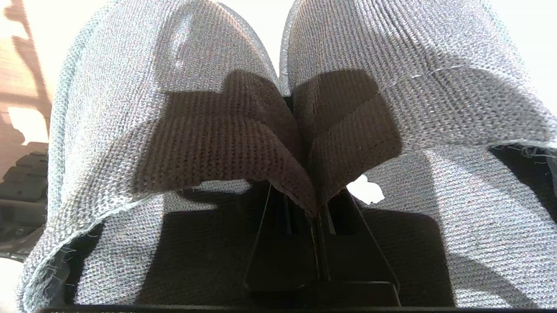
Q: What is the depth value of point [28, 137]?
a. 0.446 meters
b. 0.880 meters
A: a
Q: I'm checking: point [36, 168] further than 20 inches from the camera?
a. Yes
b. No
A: b
